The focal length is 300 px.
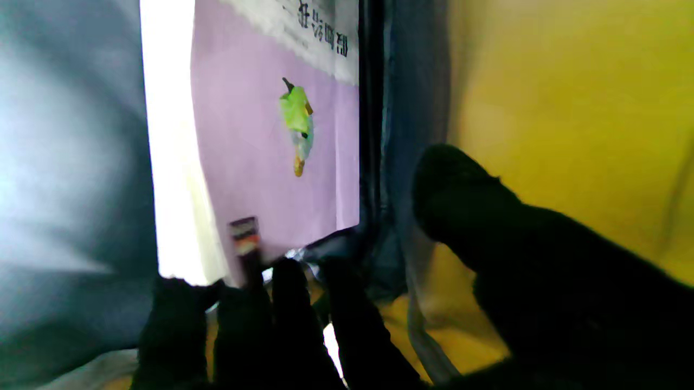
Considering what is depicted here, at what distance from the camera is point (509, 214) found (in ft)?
0.198

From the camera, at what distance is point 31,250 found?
0.373 feet

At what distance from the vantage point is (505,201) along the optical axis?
0.208ft

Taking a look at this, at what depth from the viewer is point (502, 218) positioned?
0.061 m

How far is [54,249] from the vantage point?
0.391 feet

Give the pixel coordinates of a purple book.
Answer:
[271,135]

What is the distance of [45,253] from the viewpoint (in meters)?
0.117
